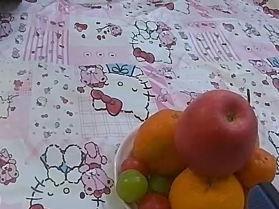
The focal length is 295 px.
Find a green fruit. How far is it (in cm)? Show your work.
Location: (132, 185)
Endpoints: (119, 175), (142, 197)
Apparent size = √((142 - 119)² + (197 - 175)²) = 32 px
Physical size ≈ 3.3 cm
Distance = focal length × physical size / apparent size = 295 × 3.3 / 32 = 30.4 cm
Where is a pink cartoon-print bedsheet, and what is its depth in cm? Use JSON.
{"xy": [168, 40], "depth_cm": 59.2}
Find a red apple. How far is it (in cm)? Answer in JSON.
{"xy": [216, 133], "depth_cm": 24.3}
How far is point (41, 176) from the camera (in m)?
0.33
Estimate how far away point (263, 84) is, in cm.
49.9
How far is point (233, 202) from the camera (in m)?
0.26
